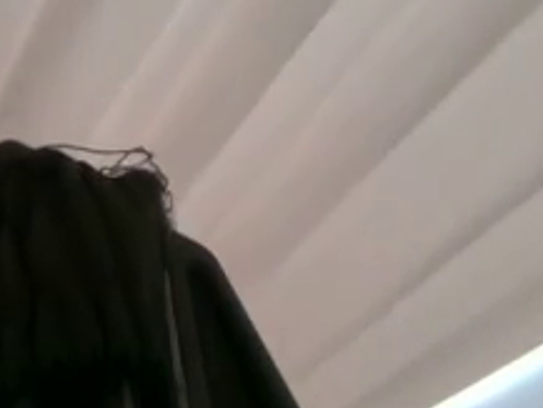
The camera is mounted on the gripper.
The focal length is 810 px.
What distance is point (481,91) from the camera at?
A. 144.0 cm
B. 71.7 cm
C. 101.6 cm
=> C
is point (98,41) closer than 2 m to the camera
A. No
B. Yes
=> B
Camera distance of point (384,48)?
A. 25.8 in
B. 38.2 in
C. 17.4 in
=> B
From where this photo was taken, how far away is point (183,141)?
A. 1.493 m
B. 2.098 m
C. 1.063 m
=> C
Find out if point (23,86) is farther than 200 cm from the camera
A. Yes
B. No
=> B
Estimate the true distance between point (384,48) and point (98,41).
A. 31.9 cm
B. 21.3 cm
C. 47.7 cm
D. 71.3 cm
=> A
